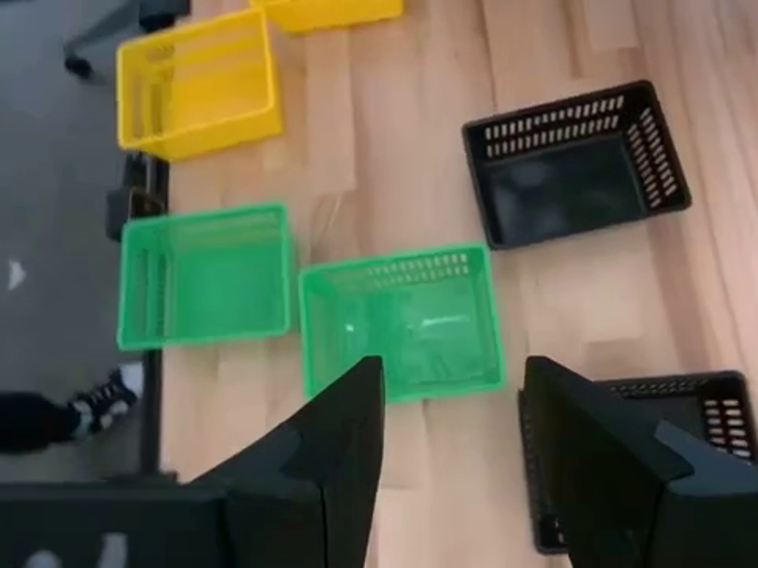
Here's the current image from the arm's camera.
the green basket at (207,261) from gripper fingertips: 430 millimetres
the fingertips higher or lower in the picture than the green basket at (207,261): lower
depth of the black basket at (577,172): 452 millimetres
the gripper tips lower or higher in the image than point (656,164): lower
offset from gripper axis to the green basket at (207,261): left by 205 millimetres, down by 91 millimetres
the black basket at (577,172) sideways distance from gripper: right by 136 millimetres
